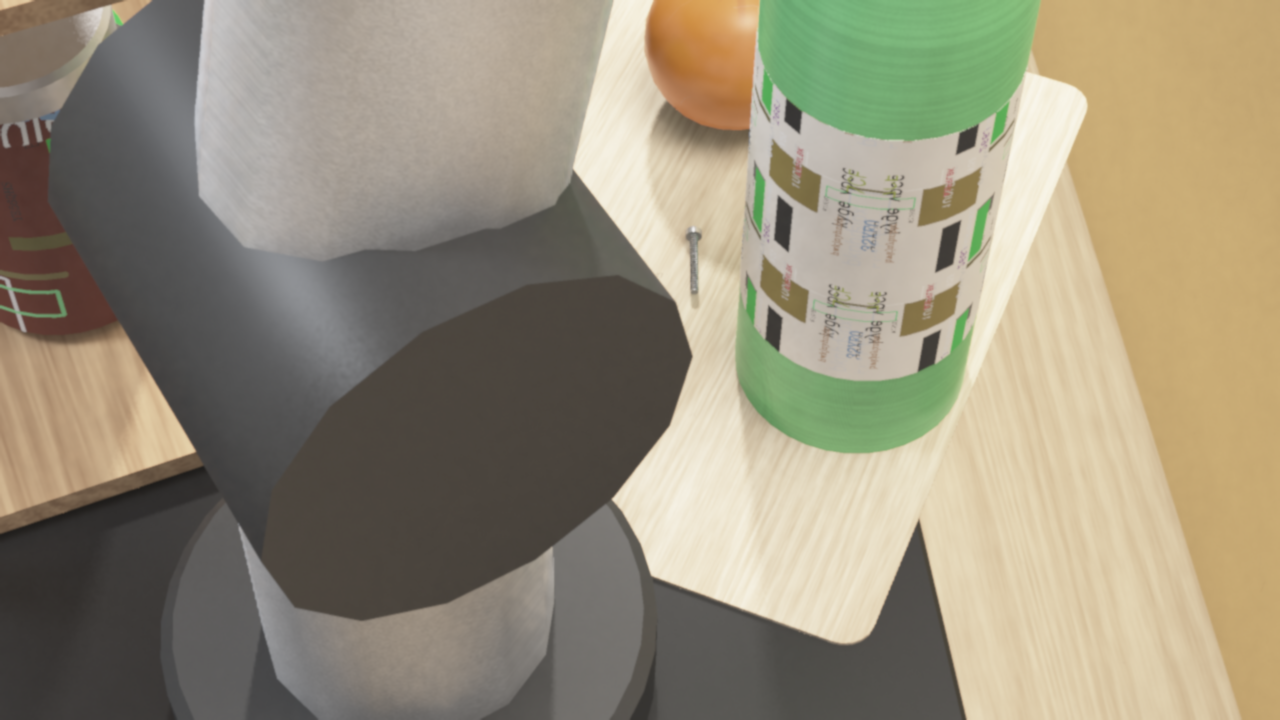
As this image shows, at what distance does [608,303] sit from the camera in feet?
1.671

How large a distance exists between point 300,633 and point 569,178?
16.3 centimetres

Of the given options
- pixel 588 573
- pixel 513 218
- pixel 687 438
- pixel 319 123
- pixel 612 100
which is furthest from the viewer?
pixel 612 100

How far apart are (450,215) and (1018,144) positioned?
0.391 meters

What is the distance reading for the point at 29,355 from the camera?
76.7cm

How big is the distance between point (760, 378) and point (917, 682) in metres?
0.110

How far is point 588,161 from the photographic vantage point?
83.0 cm

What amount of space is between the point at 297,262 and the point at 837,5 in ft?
0.590

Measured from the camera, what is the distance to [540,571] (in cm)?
63.5

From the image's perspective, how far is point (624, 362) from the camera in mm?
530

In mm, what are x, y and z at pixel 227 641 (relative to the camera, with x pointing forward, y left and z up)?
(674, 118, -80)

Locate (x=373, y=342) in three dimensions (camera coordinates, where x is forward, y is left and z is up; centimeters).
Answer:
(48.3, 5.5, 0.4)

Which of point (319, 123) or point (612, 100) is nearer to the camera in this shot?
point (319, 123)

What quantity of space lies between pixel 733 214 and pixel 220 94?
349mm

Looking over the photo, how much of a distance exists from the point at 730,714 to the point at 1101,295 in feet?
3.583

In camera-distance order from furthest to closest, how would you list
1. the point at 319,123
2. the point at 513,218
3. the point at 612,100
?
the point at 612,100
the point at 513,218
the point at 319,123

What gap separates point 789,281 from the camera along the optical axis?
2.301 feet

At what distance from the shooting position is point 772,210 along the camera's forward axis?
68.6 centimetres

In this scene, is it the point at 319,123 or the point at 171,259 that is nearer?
the point at 319,123

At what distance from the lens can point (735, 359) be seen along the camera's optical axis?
777mm

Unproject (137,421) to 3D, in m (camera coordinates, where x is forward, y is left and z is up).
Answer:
(0.752, 0.160, -0.020)

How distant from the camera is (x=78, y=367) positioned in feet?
2.507
